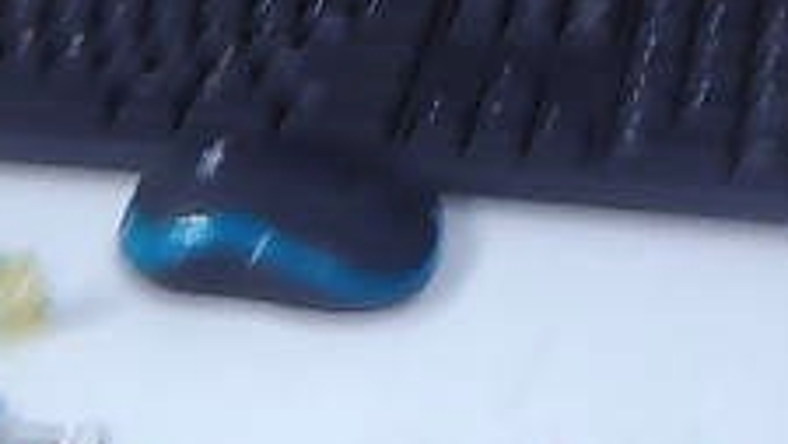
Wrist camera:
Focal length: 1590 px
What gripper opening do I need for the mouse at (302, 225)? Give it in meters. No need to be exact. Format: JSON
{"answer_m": 0.05}

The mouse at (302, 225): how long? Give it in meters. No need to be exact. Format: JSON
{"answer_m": 0.09}

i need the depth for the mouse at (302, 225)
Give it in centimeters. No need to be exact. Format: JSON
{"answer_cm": 46}

